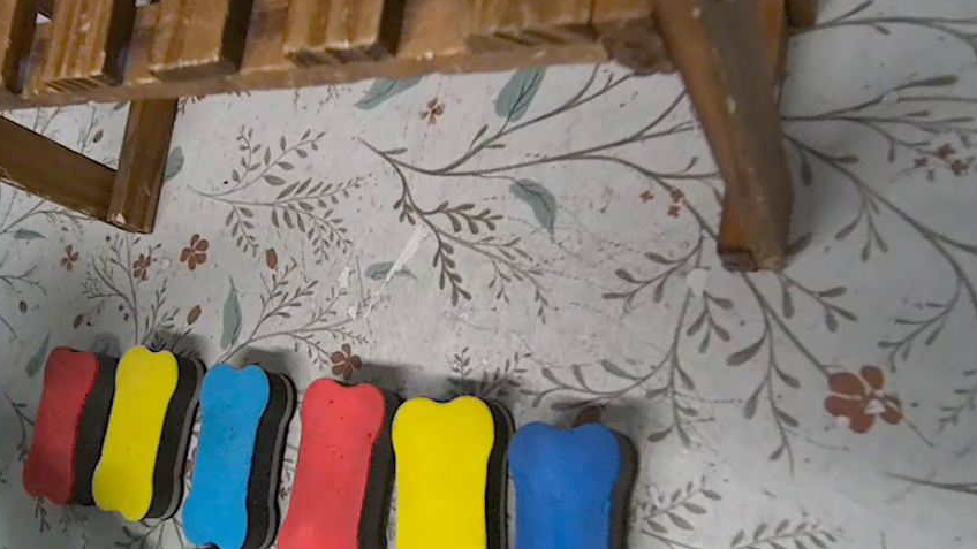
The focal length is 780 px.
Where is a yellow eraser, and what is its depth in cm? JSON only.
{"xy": [452, 440], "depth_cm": 27.2}
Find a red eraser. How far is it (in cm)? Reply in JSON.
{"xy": [336, 506], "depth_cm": 29.0}
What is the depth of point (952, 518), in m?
0.21
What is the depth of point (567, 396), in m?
0.27
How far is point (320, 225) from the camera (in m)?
0.34
